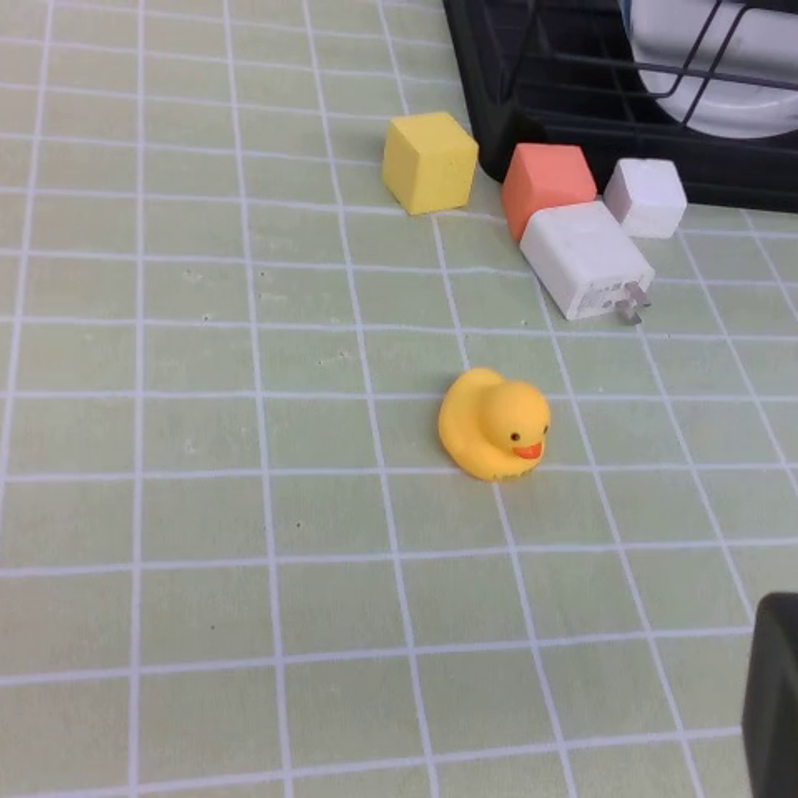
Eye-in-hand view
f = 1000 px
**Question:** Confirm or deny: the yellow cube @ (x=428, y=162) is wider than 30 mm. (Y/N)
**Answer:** Y

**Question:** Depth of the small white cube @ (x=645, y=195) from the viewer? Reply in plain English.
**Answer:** In camera coordinates, the small white cube @ (x=645, y=195) has a depth of 536 mm.

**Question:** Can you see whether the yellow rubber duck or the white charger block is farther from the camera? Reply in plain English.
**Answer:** Comparing how far the yellow rubber duck and the white charger block are from the camera, the farther is the white charger block.

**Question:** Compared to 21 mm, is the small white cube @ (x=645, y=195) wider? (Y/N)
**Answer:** Y

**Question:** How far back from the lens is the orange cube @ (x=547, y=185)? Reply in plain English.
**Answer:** From the viewpoint of this photo, the orange cube @ (x=547, y=185) is 507 mm away.

